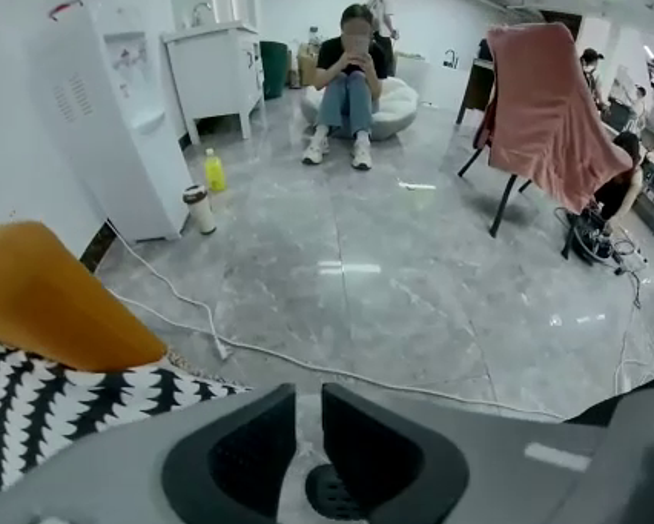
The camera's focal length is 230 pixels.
the surface at (304, 185) camera depth: 46 inches
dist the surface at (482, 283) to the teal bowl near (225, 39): teal bowl not found
depth to the surface at (344, 183): 48 inches
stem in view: no
depth order the surface at (426, 92) vs the cup - farther: the surface at (426, 92)
yellow bottle visible: yes
